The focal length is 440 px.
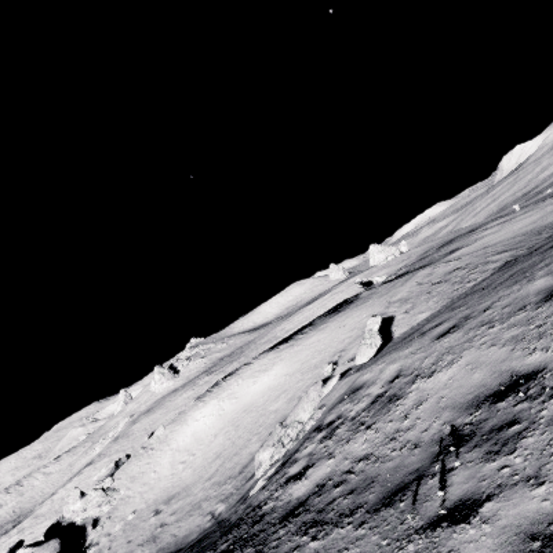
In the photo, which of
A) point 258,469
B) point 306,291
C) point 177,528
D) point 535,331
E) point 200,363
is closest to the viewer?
point 535,331

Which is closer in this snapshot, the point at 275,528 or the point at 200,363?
the point at 275,528

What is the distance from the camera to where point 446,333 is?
26.9 ft

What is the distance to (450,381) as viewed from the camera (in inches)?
249

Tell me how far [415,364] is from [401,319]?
5628 mm

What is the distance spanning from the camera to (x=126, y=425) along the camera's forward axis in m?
51.9

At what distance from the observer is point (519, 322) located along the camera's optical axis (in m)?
6.48

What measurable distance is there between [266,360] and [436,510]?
16.2 metres

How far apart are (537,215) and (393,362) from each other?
559 inches

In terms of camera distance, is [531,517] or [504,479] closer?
[531,517]

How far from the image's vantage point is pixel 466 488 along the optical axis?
405cm

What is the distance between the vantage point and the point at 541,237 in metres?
12.6

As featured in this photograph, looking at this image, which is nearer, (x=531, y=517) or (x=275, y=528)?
(x=531, y=517)

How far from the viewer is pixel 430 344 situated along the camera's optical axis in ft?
26.8

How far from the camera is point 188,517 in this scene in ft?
41.0

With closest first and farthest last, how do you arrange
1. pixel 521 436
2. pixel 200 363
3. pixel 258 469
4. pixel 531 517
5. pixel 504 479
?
pixel 531 517
pixel 504 479
pixel 521 436
pixel 258 469
pixel 200 363

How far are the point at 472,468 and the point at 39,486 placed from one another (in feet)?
210

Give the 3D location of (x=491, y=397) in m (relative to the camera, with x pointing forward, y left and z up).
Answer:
(5.26, -2.62, -1.48)

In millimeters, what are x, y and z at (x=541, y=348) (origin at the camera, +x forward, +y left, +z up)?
(5320, -3301, -898)

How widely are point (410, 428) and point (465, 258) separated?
964cm

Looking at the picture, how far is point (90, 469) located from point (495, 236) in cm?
3868

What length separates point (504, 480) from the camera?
3776 millimetres

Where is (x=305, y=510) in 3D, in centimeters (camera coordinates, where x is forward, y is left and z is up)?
(623, -42, -325)
